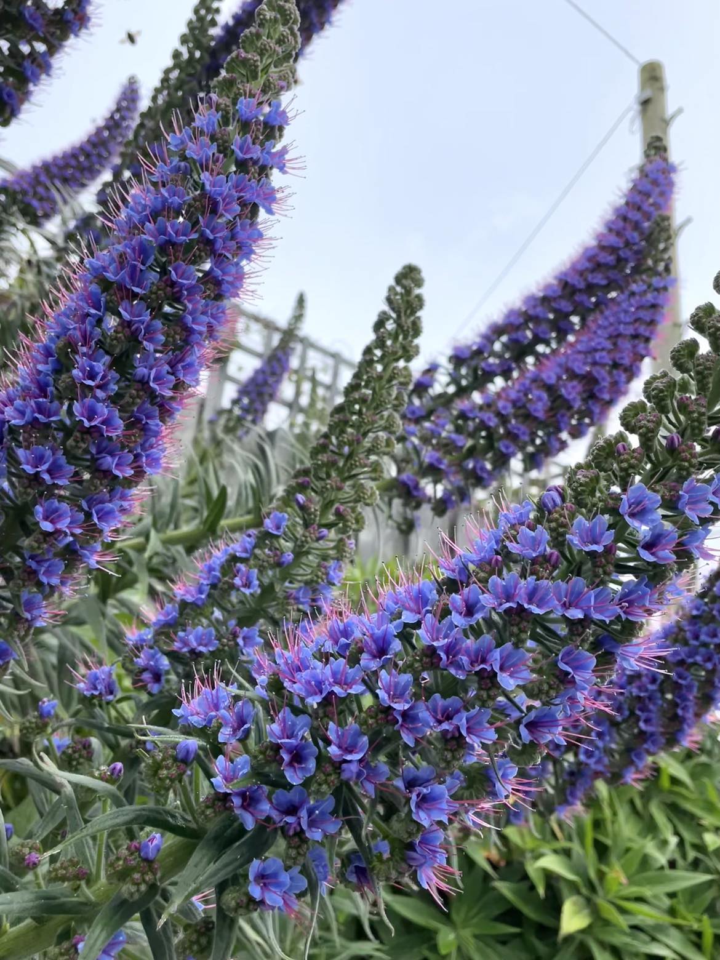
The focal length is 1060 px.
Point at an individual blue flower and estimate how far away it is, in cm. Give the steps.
Location: (204, 704)
Edges: (178, 720), (231, 688)
Span in pixels = √((231 − 178)² + (720 − 688)²) = 62 px
Real span ≈ 1.8 cm
Distance from the camera = focal length × real span ÷ span in pixels = 1060 × 1.8 ÷ 62 = 30.8 cm
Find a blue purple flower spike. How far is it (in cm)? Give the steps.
Location: (560, 365)
Edges: (411, 506), (670, 166)
Span in pixels = √((670 − 411)² + (506 − 166)²) = 427 px
Real span ≈ 26.5 cm
Distance from the camera = focal length × real span ÷ span in pixels = 1060 × 26.5 ÷ 427 = 65.8 cm
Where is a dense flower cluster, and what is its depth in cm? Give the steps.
Location: (413, 692)
Edges: (211, 807), (715, 514)
Span in pixels = √((715 − 211)² + (807 − 514)²) = 583 px
Real span ≈ 16.7 cm
Distance from the camera = focal length × real span ÷ span in pixels = 1060 × 16.7 ÷ 583 = 30.4 cm
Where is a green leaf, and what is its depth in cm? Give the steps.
Location: (137, 820)
Edges: (55, 848), (191, 820)
Span in pixels = √((191 − 55)² + (848 − 820)²) = 139 px
Real span ≈ 3.9 cm
Distance from the camera = focal length × real span ÷ span in pixels = 1060 × 3.9 ÷ 139 = 29.7 cm
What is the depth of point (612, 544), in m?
0.30
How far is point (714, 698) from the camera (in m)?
0.48
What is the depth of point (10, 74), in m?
0.48
